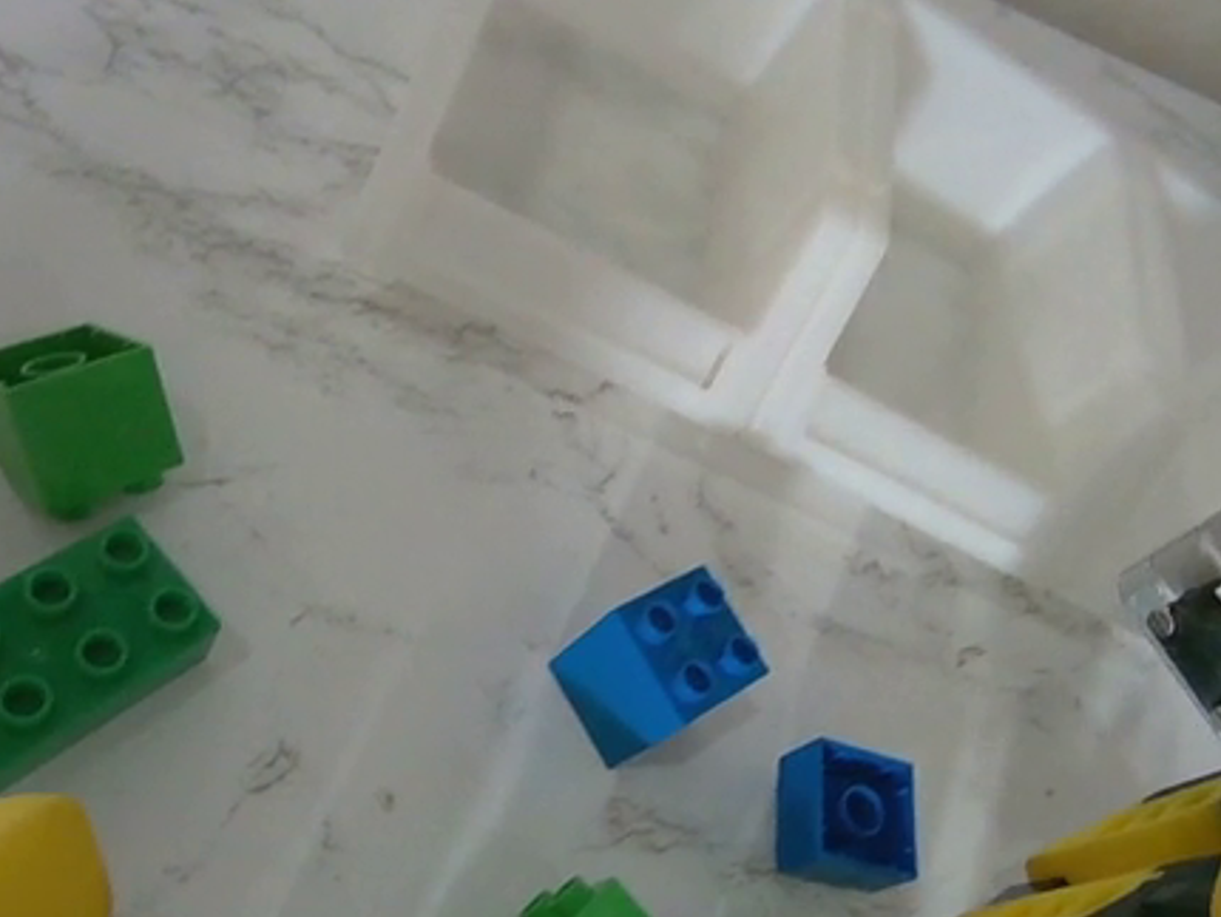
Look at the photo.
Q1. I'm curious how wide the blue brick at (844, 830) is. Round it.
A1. Probably around 4 centimeters.

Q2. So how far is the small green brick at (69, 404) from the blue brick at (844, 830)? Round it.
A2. 21 centimeters

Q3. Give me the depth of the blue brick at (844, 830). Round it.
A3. Estimated at 29 centimeters.

